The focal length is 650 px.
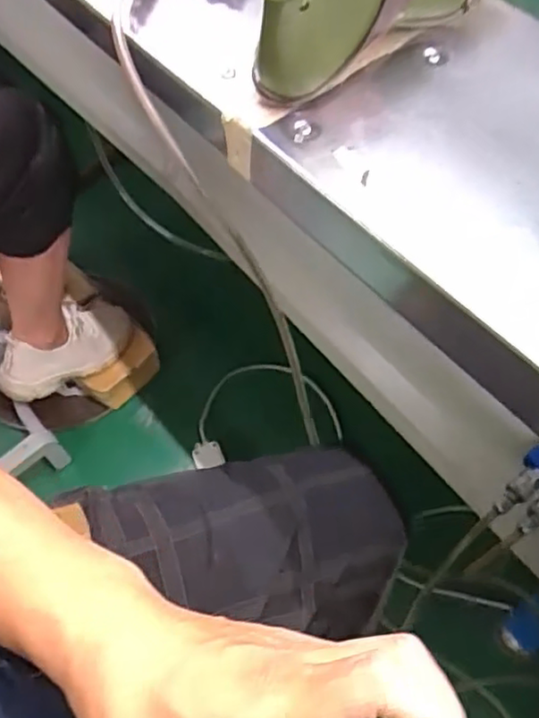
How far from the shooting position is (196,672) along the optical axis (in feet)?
0.804

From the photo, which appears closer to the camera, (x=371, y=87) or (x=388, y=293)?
(x=388, y=293)

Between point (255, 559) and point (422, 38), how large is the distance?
0.405 metres

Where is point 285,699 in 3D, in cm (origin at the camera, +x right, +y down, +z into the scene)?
(0.6, 11.9, 23.2)

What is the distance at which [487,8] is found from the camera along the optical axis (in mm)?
495

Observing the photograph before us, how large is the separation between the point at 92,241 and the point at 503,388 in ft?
3.851

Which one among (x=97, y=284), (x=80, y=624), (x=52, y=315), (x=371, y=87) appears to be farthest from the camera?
(x=97, y=284)

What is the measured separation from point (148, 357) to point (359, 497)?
0.678 metres

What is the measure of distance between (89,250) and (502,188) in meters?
1.137

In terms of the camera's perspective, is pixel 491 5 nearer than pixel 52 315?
Yes

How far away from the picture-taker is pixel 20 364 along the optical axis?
3.257 feet

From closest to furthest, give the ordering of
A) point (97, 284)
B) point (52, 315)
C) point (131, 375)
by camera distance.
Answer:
point (52, 315)
point (131, 375)
point (97, 284)

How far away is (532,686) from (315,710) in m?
0.833

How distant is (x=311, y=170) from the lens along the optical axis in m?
0.418

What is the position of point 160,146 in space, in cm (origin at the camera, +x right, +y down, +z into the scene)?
(-17.0, -33.1, 100.9)

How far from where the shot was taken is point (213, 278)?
1370mm

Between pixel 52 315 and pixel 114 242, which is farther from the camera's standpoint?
pixel 114 242

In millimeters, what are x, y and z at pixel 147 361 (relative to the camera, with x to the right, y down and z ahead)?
(-212, 3, 1136)

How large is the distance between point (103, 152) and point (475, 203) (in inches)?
38.73

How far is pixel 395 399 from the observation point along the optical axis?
0.917 metres

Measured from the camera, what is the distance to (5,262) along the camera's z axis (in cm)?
85.5

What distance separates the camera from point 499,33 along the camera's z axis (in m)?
0.493

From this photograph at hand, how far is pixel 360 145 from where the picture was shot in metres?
0.428
